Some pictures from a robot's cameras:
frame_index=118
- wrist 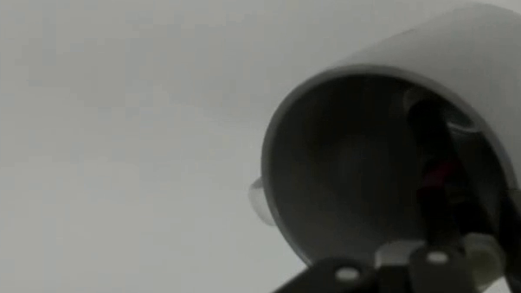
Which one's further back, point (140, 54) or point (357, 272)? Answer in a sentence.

Between point (140, 54) and point (357, 272), the object deeper in the scene is point (140, 54).

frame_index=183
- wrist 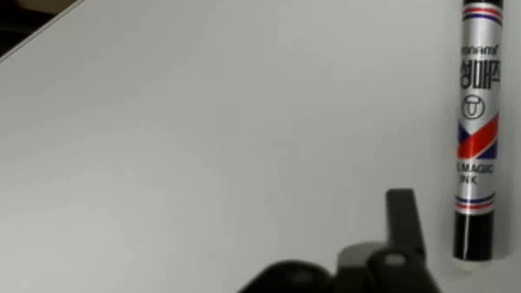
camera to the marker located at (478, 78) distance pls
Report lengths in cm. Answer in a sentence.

The distance from the camera to the marker located at (478, 78) is 23.6 centimetres.

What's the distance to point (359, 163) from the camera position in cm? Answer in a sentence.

Relative to the camera, point (359, 163) sits at a depth of 26.5 centimetres.

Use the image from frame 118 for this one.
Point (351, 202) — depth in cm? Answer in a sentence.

The distance from the camera to point (351, 202) is 23.8 centimetres.

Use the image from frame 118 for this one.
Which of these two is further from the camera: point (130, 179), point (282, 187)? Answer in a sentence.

Comparing point (282, 187) and point (130, 179), the more distant object is point (130, 179).

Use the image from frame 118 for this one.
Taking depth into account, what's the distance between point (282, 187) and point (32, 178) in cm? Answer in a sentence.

The vector from point (282, 187) to point (32, 178) has a length of 33.3 centimetres.

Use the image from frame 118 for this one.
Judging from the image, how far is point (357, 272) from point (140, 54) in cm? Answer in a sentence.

Point (357, 272) and point (140, 54) sit about 29.8 centimetres from each other.

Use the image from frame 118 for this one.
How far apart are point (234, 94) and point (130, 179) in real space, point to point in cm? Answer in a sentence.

distance from point (234, 94) to point (130, 179) is roughly 11.5 centimetres

